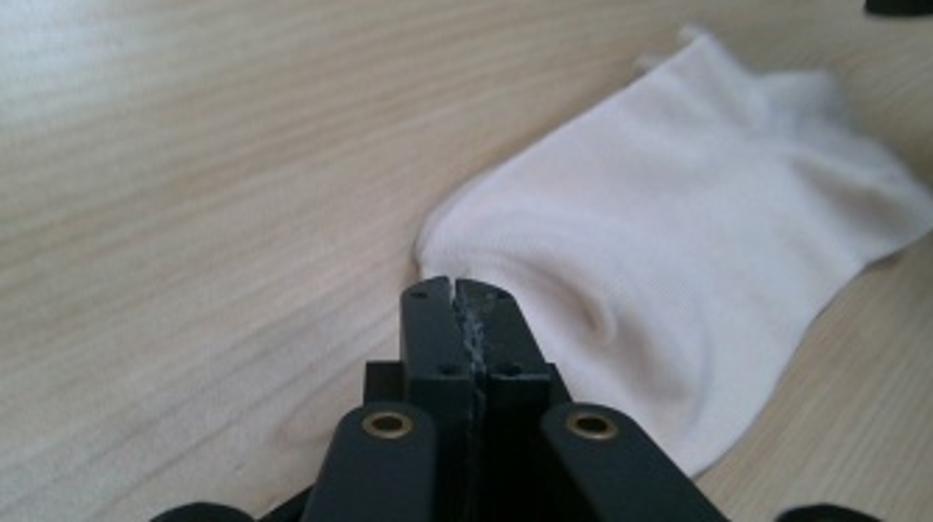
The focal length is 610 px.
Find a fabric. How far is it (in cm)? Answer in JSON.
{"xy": [671, 230], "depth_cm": 17.0}
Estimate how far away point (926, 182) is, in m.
0.235
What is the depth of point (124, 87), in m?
0.133
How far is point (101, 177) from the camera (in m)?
0.120
